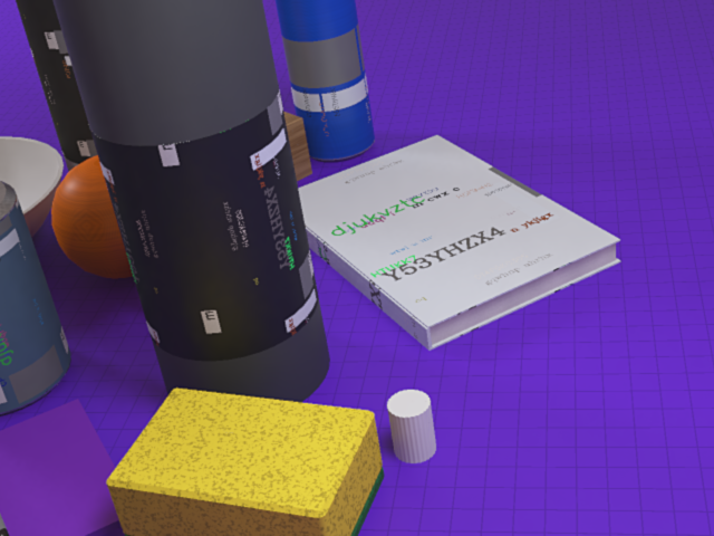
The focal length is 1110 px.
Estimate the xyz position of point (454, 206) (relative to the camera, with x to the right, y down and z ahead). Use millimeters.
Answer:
(60, -38, 677)

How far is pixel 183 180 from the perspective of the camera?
0.479 meters

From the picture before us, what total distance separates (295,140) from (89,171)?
15.5 centimetres

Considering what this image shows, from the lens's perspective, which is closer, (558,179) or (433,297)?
(433,297)

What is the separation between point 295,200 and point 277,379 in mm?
89

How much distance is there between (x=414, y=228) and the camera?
66.1 cm

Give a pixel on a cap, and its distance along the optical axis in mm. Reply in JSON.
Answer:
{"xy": [412, 426], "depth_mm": 498}

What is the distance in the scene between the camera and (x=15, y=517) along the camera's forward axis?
0.510 meters

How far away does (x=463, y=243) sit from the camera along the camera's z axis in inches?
25.11

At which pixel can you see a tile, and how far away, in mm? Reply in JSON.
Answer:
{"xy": [17, 474], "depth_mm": 536}

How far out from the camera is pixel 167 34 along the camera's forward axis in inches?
17.52

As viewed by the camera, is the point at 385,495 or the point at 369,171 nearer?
the point at 385,495

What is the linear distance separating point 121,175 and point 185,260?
4.8 cm

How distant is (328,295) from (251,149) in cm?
17.1

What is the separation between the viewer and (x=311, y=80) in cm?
74.8

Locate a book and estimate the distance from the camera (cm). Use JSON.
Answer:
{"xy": [447, 239], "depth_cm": 64.4}

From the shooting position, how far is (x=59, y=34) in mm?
690

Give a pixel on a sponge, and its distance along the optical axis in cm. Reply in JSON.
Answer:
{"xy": [248, 469], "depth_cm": 46.3}

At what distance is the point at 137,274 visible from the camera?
0.525 meters

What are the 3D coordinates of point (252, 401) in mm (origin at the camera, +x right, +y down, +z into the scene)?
(-47, 60, 502)

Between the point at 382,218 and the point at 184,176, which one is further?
the point at 382,218
